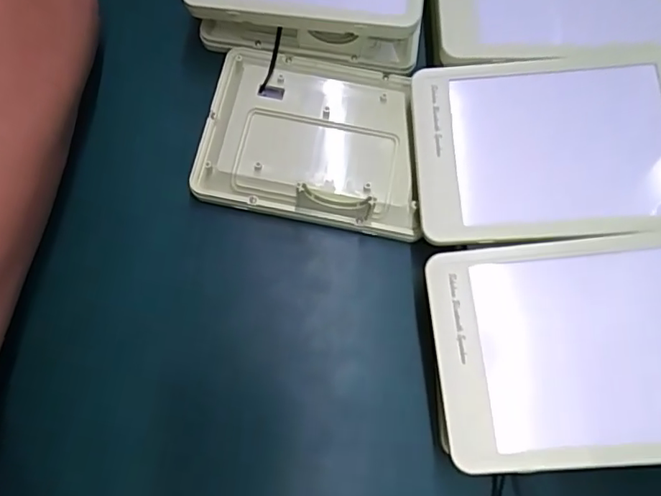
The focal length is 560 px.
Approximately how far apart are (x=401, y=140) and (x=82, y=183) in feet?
0.596

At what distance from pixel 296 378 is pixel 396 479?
0.227 ft

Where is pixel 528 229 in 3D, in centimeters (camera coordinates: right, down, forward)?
(9.7, -1.0, 27.6)

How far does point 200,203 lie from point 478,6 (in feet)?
0.784

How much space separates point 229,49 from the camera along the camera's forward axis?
0.334 meters

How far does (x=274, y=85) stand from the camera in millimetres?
320

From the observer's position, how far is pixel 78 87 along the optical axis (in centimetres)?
30.9

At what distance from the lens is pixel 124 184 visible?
312mm

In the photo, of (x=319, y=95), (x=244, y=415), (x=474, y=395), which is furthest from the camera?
(x=319, y=95)

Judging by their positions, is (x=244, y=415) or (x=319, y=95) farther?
(x=319, y=95)

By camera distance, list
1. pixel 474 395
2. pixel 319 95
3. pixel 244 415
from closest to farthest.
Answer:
pixel 474 395 < pixel 244 415 < pixel 319 95

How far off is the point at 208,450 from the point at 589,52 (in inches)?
11.33

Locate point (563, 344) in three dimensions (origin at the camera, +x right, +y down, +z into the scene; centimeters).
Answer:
(11.6, 4.7, 28.5)

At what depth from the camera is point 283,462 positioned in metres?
0.285

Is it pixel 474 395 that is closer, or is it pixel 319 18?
pixel 474 395

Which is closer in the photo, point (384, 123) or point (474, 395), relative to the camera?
point (474, 395)

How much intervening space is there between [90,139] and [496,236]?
23.2 cm

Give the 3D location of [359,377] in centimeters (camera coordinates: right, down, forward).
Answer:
(1.5, 6.6, 29.5)

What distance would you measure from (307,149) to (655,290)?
0.187 m

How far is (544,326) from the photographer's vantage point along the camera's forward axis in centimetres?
28.5

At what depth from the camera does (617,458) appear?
24.6cm

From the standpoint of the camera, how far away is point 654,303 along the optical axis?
272mm

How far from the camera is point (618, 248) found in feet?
0.883
